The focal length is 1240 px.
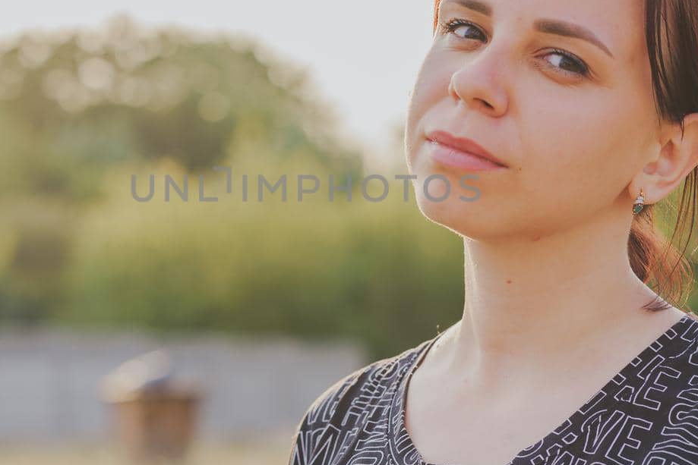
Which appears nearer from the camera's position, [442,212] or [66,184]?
[442,212]

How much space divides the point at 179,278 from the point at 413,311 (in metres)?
4.11

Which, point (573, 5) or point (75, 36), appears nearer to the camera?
point (573, 5)

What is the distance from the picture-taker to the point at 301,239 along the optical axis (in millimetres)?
20379

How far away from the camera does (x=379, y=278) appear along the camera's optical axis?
69.6 feet

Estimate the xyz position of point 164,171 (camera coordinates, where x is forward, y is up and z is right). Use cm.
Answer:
(1865, 93, -280)

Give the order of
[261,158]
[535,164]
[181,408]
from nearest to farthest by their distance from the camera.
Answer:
[535,164]
[181,408]
[261,158]

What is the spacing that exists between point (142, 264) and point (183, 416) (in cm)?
682

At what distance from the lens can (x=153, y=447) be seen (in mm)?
13359

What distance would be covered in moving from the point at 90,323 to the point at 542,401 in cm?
1966

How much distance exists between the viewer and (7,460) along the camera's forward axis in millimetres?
14327

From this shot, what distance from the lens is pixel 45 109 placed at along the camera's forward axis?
29499mm

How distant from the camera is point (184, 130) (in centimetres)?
2562

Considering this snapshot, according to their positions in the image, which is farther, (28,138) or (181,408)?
(28,138)

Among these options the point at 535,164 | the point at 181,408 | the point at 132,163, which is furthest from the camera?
the point at 132,163

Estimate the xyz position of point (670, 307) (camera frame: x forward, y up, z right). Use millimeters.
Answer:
(1352, -81, 346)

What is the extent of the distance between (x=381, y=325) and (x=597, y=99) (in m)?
20.1

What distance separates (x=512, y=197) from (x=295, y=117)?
22.4 m

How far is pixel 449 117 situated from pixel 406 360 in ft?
1.40

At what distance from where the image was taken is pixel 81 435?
1664 cm

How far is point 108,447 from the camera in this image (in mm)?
15812

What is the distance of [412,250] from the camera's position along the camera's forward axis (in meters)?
21.1

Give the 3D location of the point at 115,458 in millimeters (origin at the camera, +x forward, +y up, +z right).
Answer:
(14615, -2670, -2762)
